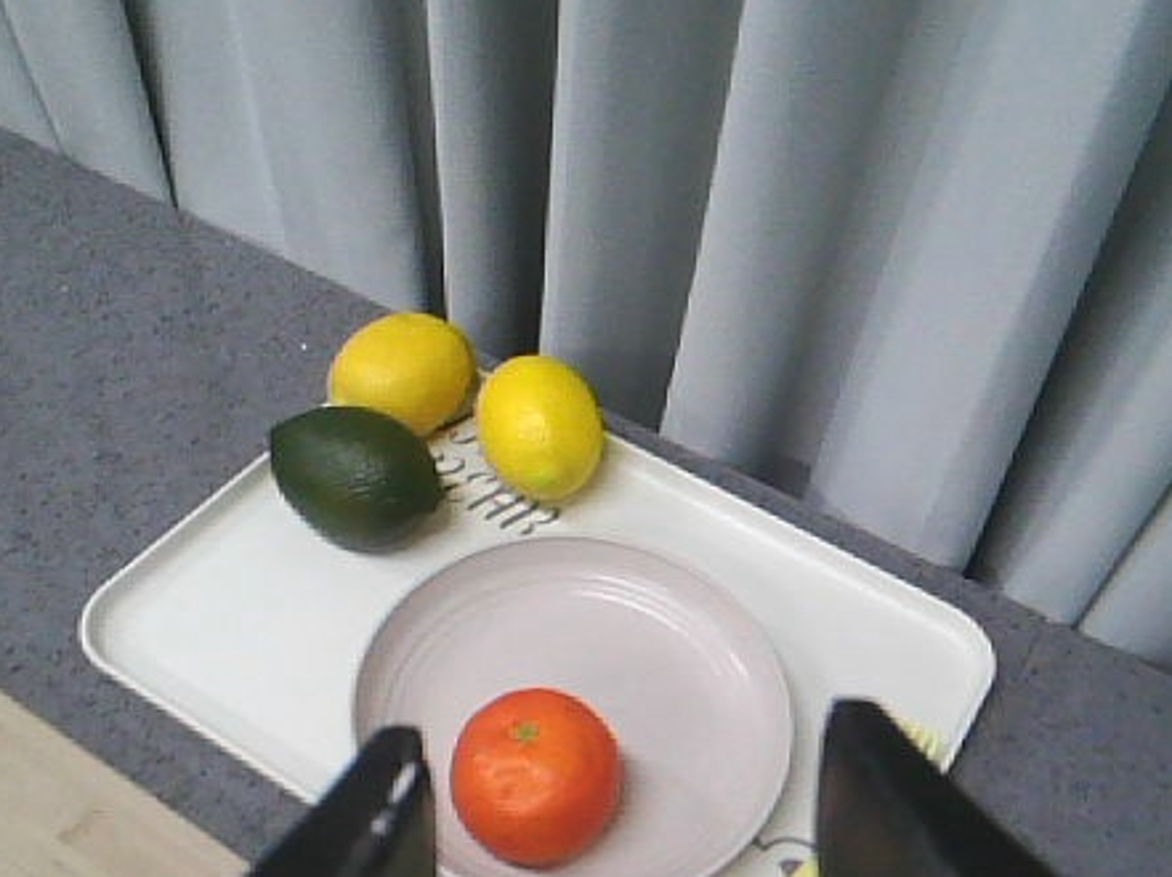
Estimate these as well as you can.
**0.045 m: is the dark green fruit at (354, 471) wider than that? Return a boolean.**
true

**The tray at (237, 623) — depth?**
62.5 cm

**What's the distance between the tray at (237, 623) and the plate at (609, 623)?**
17.8 cm

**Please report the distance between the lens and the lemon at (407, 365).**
68.1 cm

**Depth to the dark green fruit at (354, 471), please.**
62.2 cm

